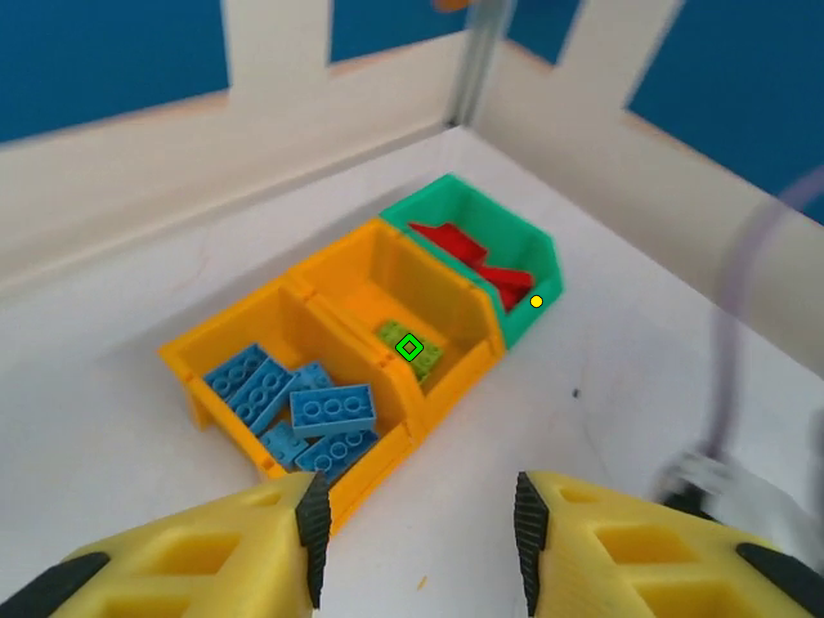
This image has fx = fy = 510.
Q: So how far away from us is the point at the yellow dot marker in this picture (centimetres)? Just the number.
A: 52.1
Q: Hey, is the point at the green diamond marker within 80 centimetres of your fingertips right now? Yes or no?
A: Yes
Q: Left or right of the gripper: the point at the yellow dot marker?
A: right
